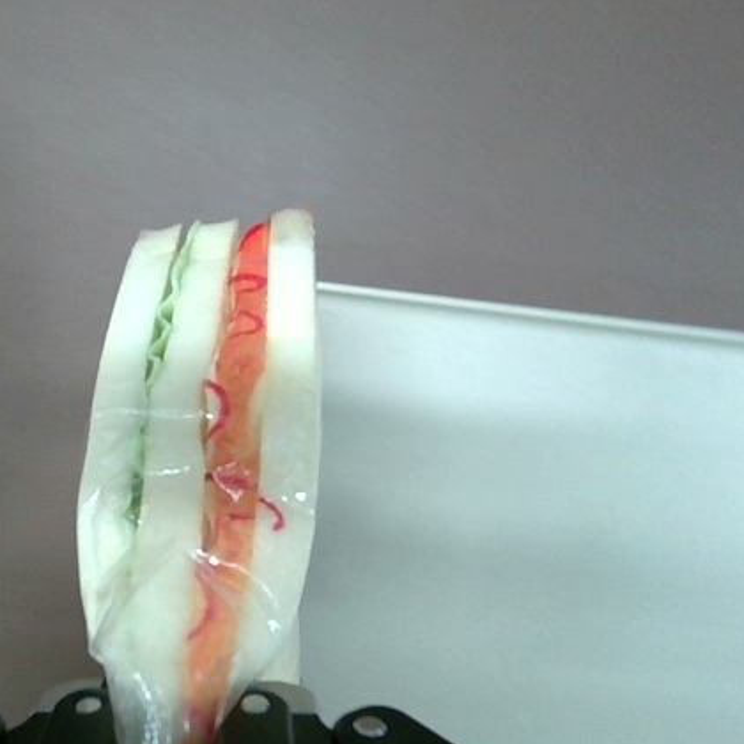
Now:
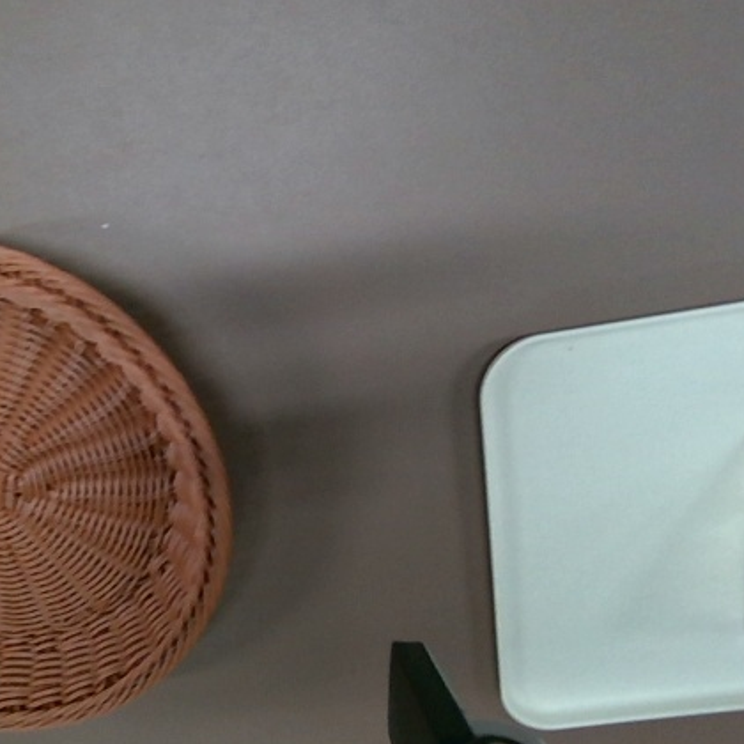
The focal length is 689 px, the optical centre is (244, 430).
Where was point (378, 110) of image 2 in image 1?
out of view
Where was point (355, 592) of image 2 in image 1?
[30, 555]
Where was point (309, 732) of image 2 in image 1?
out of view
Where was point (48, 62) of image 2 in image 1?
out of view
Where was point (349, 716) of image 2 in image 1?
out of view
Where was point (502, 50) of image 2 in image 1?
out of view
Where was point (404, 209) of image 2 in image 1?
[182, 92]
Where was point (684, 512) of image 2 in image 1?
[429, 560]
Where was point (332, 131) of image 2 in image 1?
out of view
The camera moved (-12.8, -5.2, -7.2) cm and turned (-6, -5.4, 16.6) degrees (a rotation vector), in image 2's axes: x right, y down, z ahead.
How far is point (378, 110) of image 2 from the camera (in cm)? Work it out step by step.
In image 1: out of view, so can't triangulate
Depth ≈ 34.1 cm
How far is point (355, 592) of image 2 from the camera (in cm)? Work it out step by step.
In image 1: (30, 555)
Lens distortion: small
With the camera's turn undone = (30, 555) rotated by (6, 5.4, -16.6) degrees = (134, 525)
Disparity in x = 134 - 355 = -221 px
Pixels from centre = 134 - 244 = -110 px
Depth = (focal length · move right - pixels from centre · move ahead) / disparity = (689 · (-12.8) - (-110) · (-7.2)) / (-221) = (-8819.2 - 792) / (-221) = -9611.2 / (-221) = 43.5 cm
